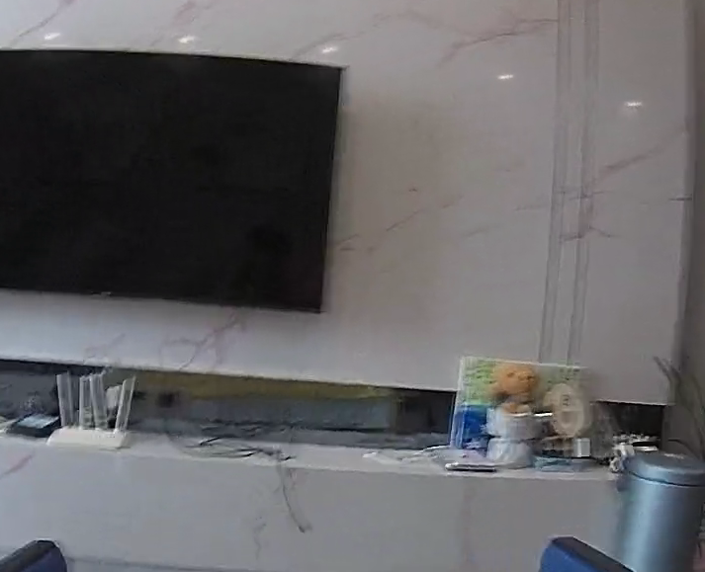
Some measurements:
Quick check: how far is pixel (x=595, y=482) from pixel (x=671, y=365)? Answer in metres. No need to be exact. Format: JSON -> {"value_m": 0.5}
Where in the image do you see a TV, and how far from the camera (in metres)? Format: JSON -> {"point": [128, 181], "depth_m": 1.8}
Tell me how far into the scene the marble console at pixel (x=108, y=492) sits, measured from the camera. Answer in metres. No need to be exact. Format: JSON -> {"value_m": 1.6}
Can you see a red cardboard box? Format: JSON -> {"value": false}
